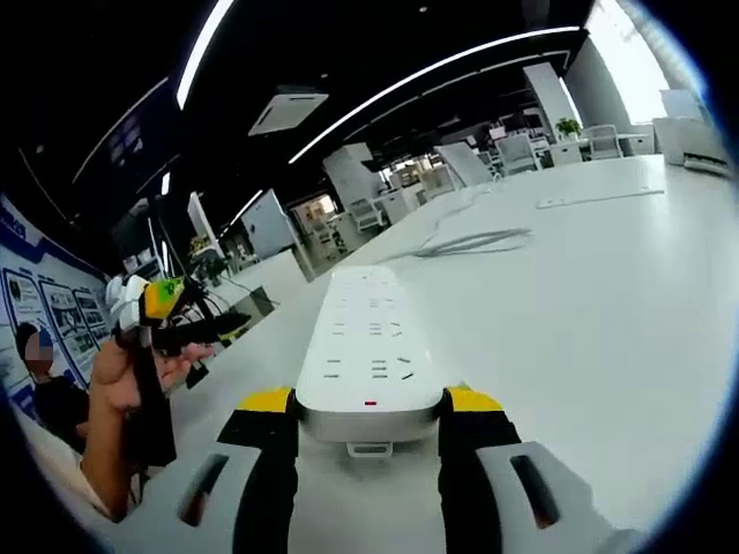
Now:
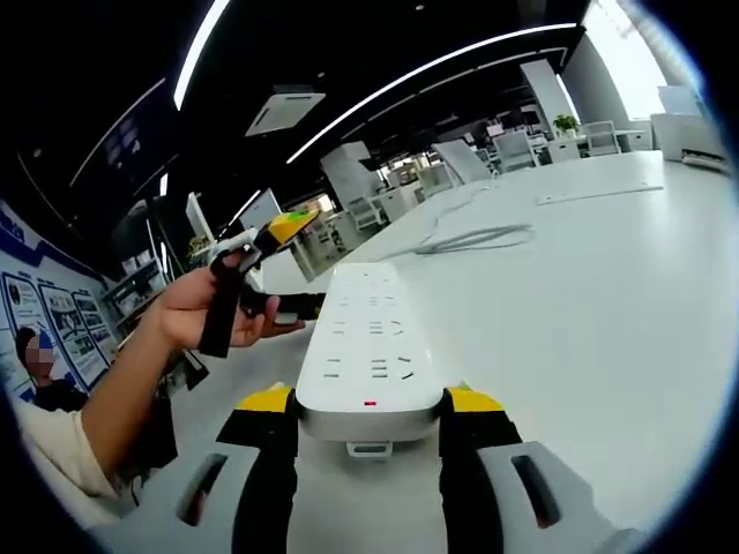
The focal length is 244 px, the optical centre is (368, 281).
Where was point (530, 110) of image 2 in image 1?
[533, 113]
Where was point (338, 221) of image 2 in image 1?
[340, 222]
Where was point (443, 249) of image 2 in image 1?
[443, 252]
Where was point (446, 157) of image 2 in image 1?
[448, 159]
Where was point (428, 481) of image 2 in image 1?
[428, 482]
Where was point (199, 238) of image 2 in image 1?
[200, 237]
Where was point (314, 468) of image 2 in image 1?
[315, 468]
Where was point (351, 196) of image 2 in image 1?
[353, 197]
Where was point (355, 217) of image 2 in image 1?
[356, 218]
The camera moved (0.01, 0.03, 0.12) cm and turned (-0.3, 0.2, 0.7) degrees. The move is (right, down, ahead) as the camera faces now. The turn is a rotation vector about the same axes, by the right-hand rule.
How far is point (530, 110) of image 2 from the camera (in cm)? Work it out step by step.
In image 1: (533, 113)
Lens distortion: too large to triangulate
Depth ≈ 365.3 cm
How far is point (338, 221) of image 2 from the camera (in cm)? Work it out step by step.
In image 1: (340, 222)
Lens distortion: small
Without the rotation = (340, 222) rotated by (0.3, -0.2, -0.7) degrees = (338, 221)
Shift in x = 338 - 338 = 0 px, too small to triangulate
Depth ≈ 430.7 cm
